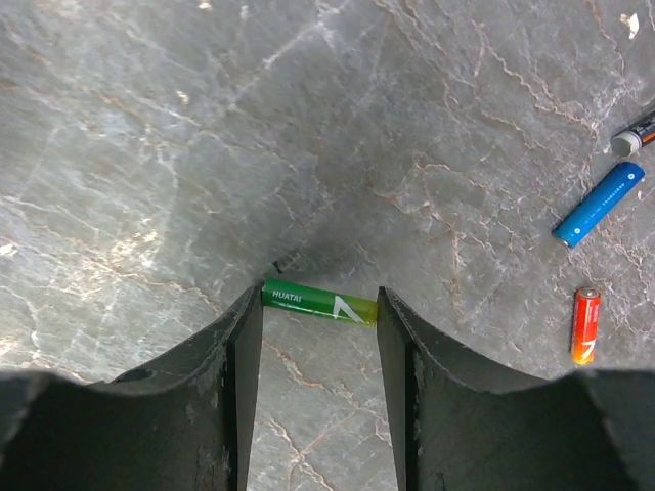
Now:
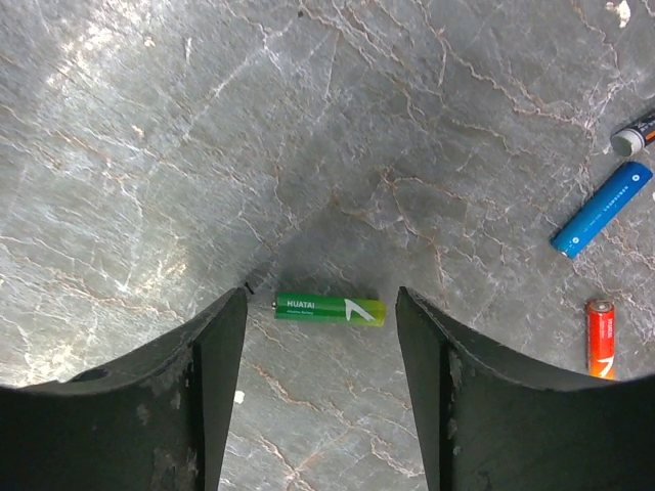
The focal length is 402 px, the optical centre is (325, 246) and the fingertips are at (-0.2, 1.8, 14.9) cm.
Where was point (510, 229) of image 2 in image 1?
[520, 219]
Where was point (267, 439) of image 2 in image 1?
[277, 422]
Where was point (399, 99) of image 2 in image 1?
[438, 87]
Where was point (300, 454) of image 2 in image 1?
[307, 437]
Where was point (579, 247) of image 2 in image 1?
[580, 237]
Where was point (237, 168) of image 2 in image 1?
[280, 143]
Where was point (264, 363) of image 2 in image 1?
[283, 344]
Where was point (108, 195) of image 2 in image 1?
[143, 163]
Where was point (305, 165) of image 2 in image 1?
[345, 145]
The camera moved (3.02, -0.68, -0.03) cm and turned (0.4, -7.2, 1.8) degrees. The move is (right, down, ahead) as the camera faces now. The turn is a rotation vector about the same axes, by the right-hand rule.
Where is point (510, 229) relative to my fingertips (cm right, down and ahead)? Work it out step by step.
Same point in image 1: (520, 219)
Lens distortion: small
Without the rotation = (520, 219) rotated by (-0.4, 7.2, -1.8) degrees = (586, 213)
Disparity in x = 586 - 510 = 76 px
Pixels from centre = 586 - 325 = 261 px
Depth = (focal length · move right - pixels from centre · move ahead) / disparity = (402 · 3.02 - 261 · (-0.03)) / 76 = (1214.04 - (-7.83)) / 76 = 1221.87 / 76 = 16.1 cm
Right of the camera = (x - centre x) · depth / focal length = (510 - 325) · 16.1 / 402 = 7.4 cm
Down from the camera = (y - centre y) · depth / focal length = (229 - 246) · 16.1 / 402 = -0.7 cm
From the fingertips = (right, down, depth) - fingertips = (7.4, -0.7, 16.1) - (-0.2, 1.8, 14.9) = (7.6, -2.5, 1.2) cm
Is that point where the fingertips would close? no
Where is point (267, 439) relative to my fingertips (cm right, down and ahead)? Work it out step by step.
Same point in image 1: (277, 422)
Lens distortion: small
Without the rotation = (277, 422) rotated by (-0.4, 7.2, -1.8) degrees = (333, 425)
Disparity in x = 333 - 267 = 66 px
Pixels from centre = 333 - 325 = 8 px
Depth = (focal length · move right - pixels from centre · move ahead) / disparity = (402 · 3.02 - 8 · (-0.03)) / 66 = (1214.04 - (-0.24)) / 66 = 1214.28 / 66 = 18.4 cm
Right of the camera = (x - centre x) · depth / focal length = (267 - 325) · 18.4 / 402 = -2.7 cm
Down from the camera = (y - centre y) · depth / focal length = (439 - 246) · 18.4 / 402 = 8.8 cm
From the fingertips = (right, down, depth) - fingertips = (-2.7, 8.8, 18.4) - (-0.2, 1.8, 14.9) = (-2.5, 7.0, 3.5) cm
Is that point where the fingertips would close? no
